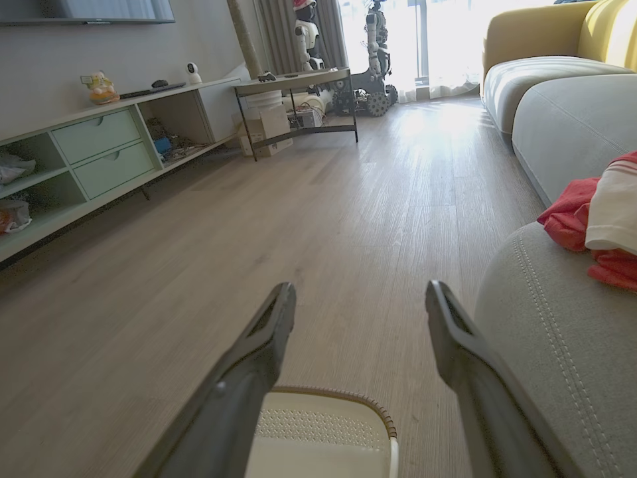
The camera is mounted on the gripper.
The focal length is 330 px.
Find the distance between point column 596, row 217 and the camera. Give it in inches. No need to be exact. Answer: 10 inches
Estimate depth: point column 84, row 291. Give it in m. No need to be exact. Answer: 1.24 meters
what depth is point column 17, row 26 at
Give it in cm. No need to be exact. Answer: 156 centimeters
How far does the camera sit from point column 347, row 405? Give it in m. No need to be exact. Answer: 0.45 meters
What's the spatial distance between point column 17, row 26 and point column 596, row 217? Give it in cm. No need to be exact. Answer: 226 centimeters
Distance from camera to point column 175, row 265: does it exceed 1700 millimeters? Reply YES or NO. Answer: NO
